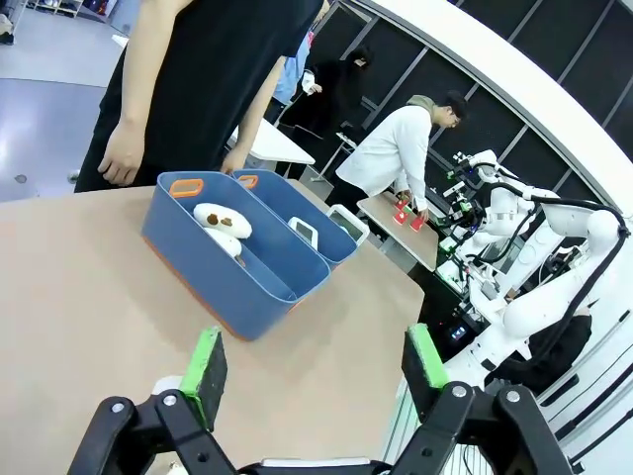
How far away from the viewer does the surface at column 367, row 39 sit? Roughly 4.134 m.
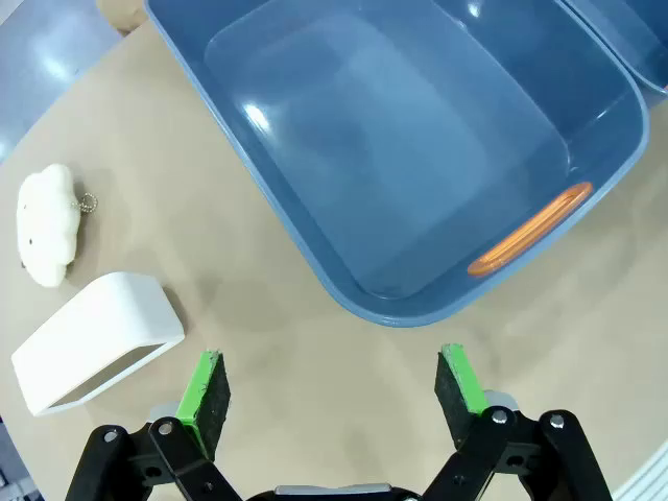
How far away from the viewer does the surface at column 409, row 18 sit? Roughly 0.257 m.
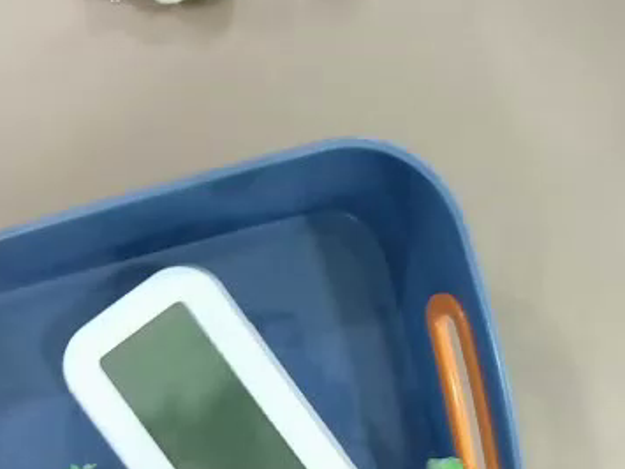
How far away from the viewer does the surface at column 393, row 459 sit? Roughly 0.288 m.
